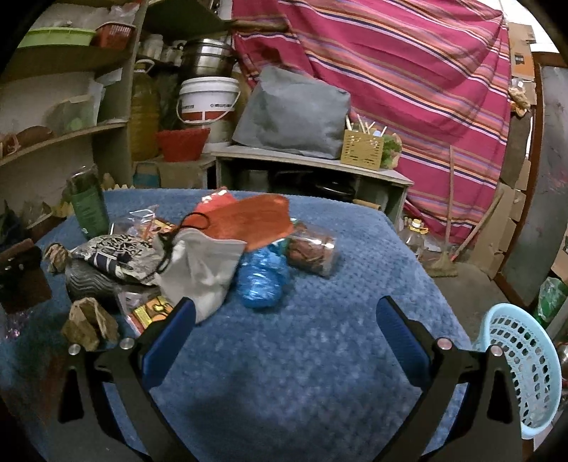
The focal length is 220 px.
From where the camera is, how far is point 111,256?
15.5 centimetres

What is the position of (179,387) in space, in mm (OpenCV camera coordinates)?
(-83, 120, 124)

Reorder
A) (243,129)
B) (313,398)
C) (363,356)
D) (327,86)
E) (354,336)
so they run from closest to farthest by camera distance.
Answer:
(313,398), (363,356), (354,336), (327,86), (243,129)

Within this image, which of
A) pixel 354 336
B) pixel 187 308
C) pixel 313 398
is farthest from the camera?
pixel 354 336

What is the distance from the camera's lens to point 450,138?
970 mm

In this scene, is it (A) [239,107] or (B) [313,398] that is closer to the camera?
(B) [313,398]

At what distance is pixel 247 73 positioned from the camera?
0.966 meters

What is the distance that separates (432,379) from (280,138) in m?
0.904

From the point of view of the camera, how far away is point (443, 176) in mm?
1076

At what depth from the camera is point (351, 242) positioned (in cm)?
34.6

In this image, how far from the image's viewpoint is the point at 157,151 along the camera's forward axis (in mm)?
875

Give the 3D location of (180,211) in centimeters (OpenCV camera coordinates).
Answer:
(-19.4, -4.0, 37.4)

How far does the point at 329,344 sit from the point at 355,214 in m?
0.311

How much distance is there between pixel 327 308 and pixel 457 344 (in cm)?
16.2

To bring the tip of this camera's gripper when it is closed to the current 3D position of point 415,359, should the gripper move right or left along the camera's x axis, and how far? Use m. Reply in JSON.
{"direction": "right", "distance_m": 0.049}

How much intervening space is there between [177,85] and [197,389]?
124.1cm

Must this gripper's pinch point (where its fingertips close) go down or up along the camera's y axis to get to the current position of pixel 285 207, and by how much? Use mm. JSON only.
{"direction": "up", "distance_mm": 60}

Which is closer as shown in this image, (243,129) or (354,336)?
(354,336)

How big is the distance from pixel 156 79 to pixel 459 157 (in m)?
1.810

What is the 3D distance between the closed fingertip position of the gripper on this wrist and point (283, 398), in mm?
87

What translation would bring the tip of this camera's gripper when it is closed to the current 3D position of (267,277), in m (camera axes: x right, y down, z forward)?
(-0.018, 0.006, 0.078)

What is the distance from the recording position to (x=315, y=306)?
22.4 cm

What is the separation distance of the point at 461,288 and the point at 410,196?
27.19 inches

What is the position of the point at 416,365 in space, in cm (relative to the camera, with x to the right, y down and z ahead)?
(5.0, 5.1, 6.1)

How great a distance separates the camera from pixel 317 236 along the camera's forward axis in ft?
0.875

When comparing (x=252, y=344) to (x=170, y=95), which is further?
(x=170, y=95)

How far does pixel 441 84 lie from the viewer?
797 millimetres
